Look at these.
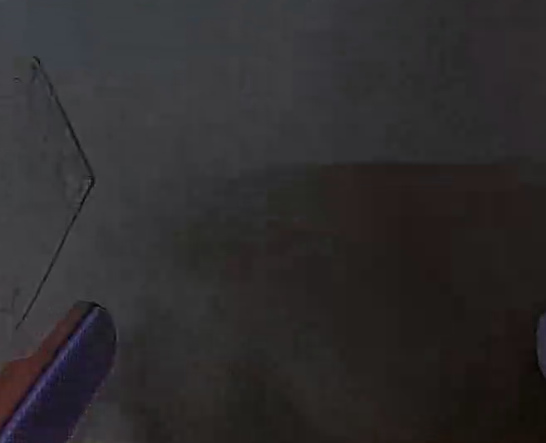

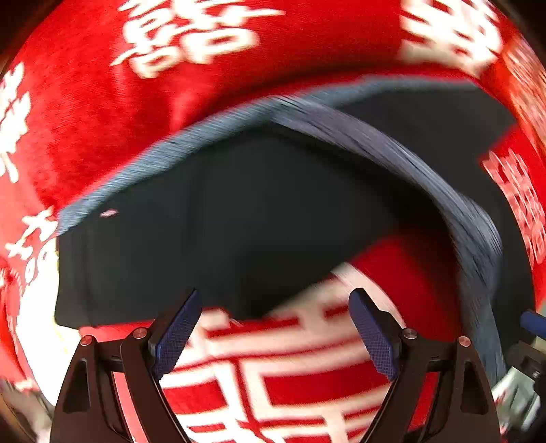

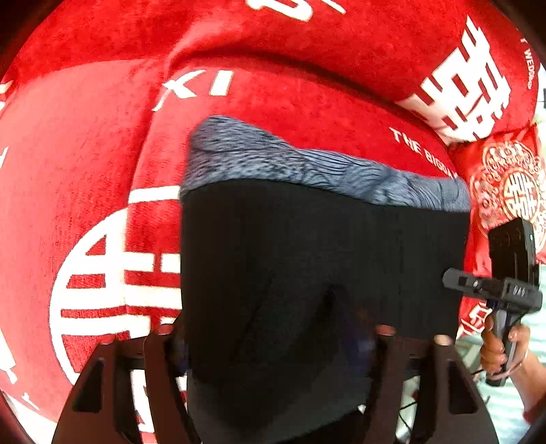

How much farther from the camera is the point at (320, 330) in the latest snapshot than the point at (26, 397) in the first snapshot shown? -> 2.2 cm
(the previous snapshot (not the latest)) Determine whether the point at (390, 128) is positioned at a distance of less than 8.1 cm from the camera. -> no
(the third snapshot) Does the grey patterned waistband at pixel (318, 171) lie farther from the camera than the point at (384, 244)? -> no
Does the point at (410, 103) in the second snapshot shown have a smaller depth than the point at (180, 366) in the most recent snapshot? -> no
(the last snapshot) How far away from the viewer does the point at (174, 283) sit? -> ~16.0 cm
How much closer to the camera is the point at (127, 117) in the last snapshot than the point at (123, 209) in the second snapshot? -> 4.5 cm
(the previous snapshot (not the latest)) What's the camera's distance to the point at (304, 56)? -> ~16.9 cm
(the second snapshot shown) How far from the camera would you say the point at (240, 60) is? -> ~16.0 cm
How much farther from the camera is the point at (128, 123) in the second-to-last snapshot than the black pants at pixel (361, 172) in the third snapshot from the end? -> 3.7 cm
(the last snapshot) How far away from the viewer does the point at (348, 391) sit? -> ~11.1 cm
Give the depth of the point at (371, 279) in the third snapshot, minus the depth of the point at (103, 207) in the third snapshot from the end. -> -4.1 cm
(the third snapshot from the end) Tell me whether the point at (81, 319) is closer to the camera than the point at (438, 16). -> yes
